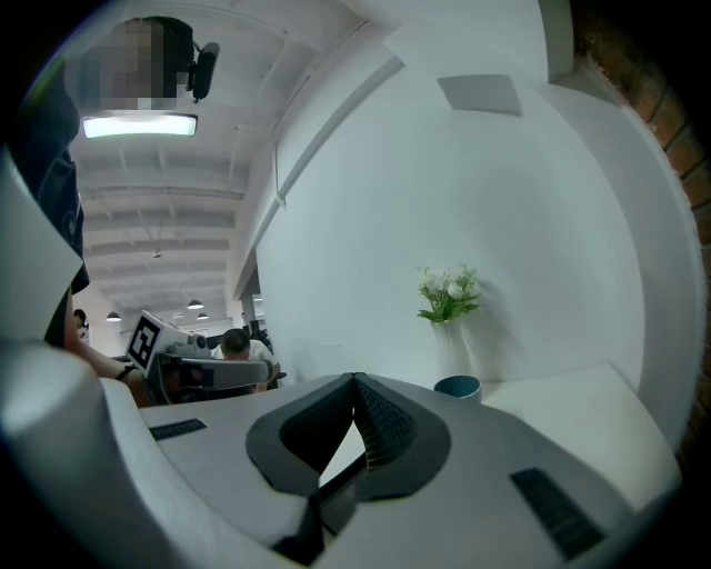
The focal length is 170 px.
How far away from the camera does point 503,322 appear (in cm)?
35.7

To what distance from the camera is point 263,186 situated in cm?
152.1

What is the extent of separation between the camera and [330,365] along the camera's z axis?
3.039ft

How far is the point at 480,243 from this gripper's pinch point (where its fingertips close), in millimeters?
478

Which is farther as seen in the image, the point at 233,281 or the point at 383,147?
the point at 233,281

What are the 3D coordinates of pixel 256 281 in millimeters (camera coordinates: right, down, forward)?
(-2048, -111, 3144)

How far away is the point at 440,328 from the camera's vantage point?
0.357m

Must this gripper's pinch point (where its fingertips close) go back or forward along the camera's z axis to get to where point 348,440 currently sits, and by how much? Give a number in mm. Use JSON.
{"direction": "forward", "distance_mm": 221}

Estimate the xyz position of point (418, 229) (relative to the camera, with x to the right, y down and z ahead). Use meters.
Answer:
(0.205, -0.190, 0.518)

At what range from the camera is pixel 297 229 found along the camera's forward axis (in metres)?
1.100

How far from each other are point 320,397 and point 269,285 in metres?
1.740

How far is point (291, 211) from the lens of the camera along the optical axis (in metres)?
1.157

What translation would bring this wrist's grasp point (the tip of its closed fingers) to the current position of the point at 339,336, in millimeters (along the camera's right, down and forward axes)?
(-79, 200, 738)

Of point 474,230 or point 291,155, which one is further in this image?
point 291,155

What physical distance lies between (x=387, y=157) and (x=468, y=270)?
539 millimetres

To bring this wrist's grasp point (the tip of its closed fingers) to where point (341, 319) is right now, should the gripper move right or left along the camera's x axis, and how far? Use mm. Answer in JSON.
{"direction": "left", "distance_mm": 65}

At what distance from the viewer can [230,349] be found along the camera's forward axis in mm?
762

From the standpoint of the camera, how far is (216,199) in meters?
2.343

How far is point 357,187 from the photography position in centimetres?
69.0

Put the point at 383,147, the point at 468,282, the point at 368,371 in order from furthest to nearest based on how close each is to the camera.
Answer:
the point at 368,371
the point at 383,147
the point at 468,282

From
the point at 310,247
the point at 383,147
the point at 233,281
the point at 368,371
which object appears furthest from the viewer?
the point at 233,281

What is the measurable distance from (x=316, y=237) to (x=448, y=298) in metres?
0.795

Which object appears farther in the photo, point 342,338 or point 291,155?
point 291,155

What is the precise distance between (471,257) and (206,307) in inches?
246.43

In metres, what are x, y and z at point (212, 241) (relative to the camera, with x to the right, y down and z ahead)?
(-3.545, -1.125, 3.339)

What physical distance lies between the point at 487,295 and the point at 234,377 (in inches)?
21.56

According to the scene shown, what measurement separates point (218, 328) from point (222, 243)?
8.483ft
